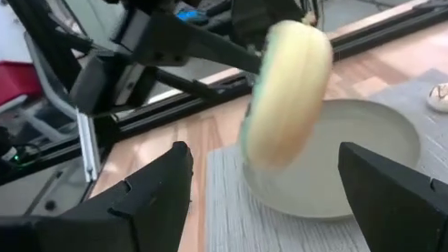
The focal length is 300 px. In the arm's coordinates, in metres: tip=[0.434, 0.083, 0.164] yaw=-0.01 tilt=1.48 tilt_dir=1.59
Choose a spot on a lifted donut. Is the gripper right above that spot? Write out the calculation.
Lifted donut: pixel (284, 93)
Spot straight below the gripper: below the image
Offset right in the image ≈ 0.012 m
Offset up in the image ≈ 0.018 m
Image right, in the arm's axes = (cos(yaw), sin(yaw)) = (cos(-0.01), sin(-0.01)) = (1.000, -0.010)
Image up, in the arm's axes = (-sin(yaw), cos(yaw)) = (0.010, 1.000)
Move = offset right × image right + offset up × image up = 0.012 × (1.000, -0.010) + 0.018 × (0.010, 1.000) = (0.012, 0.018) m
Target = tip + move = (0.434, 0.083) + (0.012, 0.018) = (0.446, 0.101) m
Length of the move = √(0.012² + 0.018²) = 0.022 m
Lined up (within 0.02 m)? 0.022 ≥ 0.02, so no
